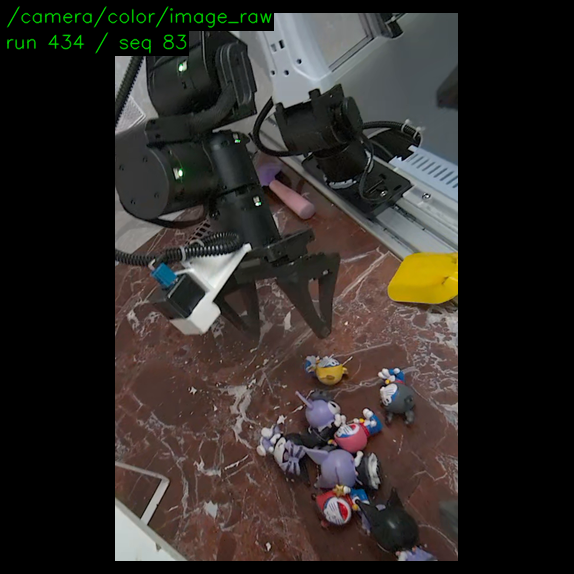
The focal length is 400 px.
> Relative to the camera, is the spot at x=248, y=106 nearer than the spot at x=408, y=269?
Yes
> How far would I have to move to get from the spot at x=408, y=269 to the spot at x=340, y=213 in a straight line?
160 millimetres
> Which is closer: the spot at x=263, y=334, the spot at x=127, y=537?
The spot at x=127, y=537
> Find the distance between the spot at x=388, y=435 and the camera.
402 millimetres
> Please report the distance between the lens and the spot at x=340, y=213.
604 millimetres
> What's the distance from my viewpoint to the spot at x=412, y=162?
593 millimetres
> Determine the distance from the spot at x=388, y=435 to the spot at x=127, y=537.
242 millimetres
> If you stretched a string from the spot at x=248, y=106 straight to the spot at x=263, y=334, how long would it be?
294 millimetres
